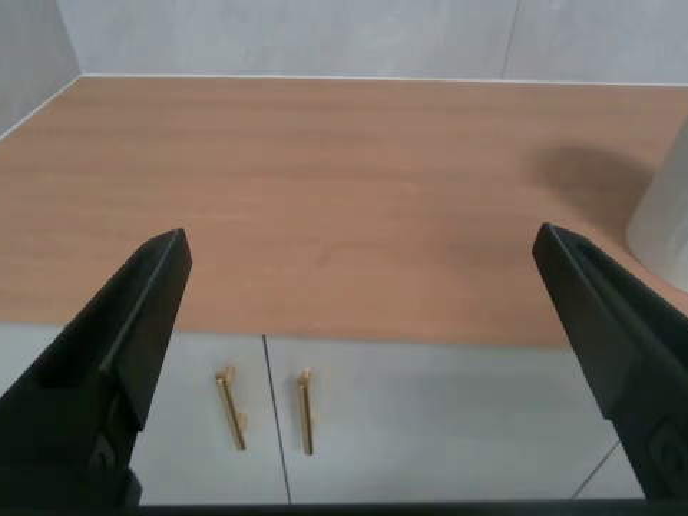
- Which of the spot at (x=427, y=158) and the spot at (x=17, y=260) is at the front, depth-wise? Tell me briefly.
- The spot at (x=17, y=260).
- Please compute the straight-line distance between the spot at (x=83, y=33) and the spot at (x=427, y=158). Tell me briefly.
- Best guess: 26.6 inches.
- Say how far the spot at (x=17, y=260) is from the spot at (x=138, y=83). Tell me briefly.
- Roughly 19.3 inches in a straight line.
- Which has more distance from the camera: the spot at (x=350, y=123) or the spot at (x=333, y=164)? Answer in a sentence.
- The spot at (x=350, y=123) is the farther one.
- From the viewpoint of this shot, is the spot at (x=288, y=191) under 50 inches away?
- yes
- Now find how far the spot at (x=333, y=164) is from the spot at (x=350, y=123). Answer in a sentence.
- That's roughly 5.2 inches.
